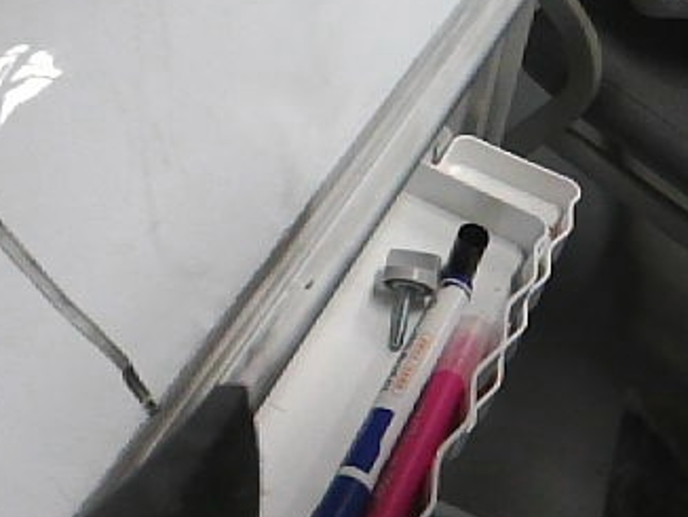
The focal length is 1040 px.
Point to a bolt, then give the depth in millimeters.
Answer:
(404, 281), 474 millimeters

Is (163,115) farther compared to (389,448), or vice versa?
(389,448)

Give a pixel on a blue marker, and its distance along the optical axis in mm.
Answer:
[383,429], 427 mm

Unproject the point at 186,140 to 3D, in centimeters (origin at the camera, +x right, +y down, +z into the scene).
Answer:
(-3.8, -2.9, 25.3)

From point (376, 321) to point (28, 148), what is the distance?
10.65 inches

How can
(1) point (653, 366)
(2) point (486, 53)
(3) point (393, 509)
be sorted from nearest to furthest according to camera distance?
1. (2) point (486, 53)
2. (3) point (393, 509)
3. (1) point (653, 366)

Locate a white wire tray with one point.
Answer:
(497, 197)

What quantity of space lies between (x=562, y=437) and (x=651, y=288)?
291mm

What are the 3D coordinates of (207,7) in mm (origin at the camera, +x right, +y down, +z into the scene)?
(-35, -64, 265)

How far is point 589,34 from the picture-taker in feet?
3.064

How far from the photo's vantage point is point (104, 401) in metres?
0.228

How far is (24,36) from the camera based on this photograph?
8.93 inches

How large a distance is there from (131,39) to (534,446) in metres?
1.115

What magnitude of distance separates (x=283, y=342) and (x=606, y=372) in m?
1.172

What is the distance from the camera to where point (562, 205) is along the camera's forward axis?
0.628 m

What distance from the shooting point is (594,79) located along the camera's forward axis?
0.918 meters

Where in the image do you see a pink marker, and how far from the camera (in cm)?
(427, 439), 42.7 cm

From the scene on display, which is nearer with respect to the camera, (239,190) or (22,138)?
(22,138)

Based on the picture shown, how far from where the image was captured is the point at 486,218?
1.669ft

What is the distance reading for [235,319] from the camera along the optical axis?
0.255 meters

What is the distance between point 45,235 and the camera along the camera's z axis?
0.734ft
